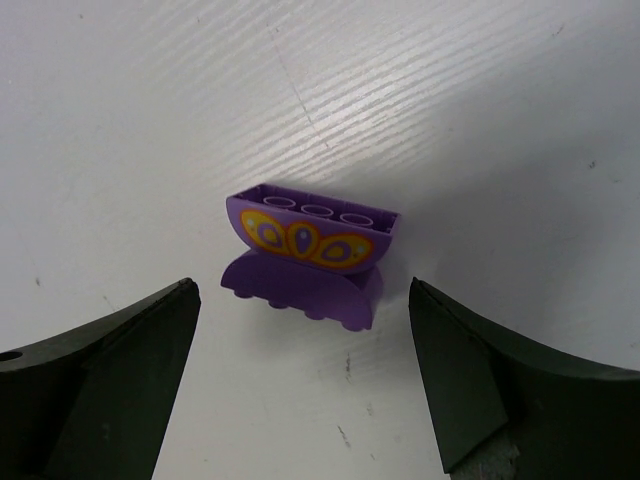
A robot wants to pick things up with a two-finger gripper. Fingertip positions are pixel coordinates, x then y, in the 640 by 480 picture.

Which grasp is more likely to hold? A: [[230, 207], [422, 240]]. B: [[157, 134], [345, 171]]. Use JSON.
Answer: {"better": "A", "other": "slips"}

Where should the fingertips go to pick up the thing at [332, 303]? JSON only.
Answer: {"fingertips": [[233, 245], [394, 315]]}

